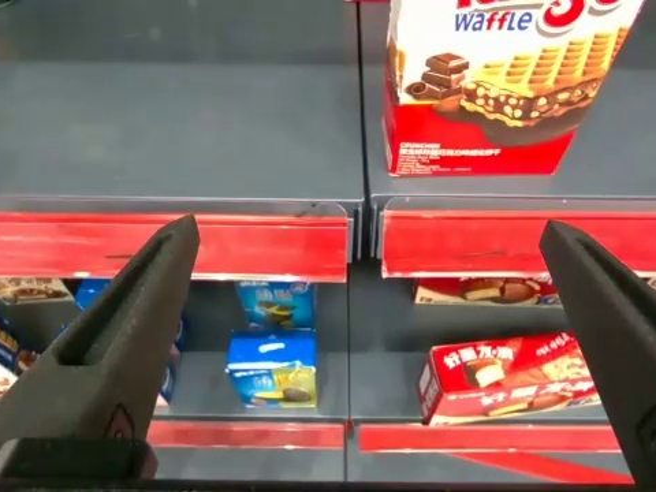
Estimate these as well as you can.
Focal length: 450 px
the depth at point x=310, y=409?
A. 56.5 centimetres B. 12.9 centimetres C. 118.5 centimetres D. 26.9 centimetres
A.
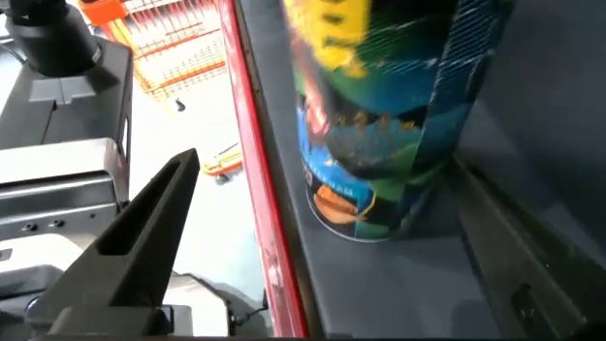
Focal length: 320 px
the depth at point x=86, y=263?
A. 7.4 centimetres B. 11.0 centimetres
A.
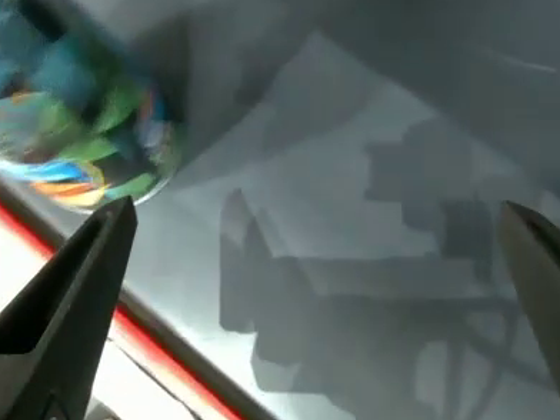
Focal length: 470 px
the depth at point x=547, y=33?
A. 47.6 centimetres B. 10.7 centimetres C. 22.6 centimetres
C.
